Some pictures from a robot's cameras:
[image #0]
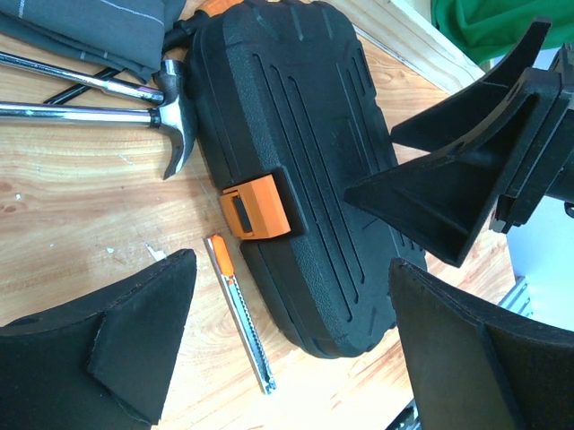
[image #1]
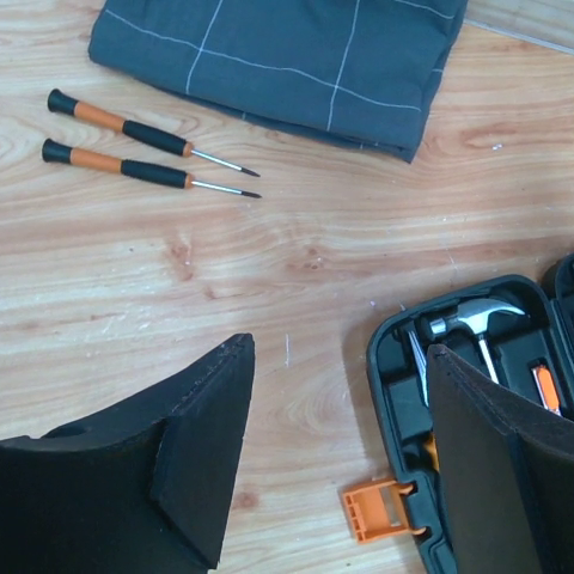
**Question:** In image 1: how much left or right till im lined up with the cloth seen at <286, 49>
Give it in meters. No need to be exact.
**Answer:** left 0.04 m

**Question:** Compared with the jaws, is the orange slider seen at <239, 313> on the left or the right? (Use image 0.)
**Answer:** left

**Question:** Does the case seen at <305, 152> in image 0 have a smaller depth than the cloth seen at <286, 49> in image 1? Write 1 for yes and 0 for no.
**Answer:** 1

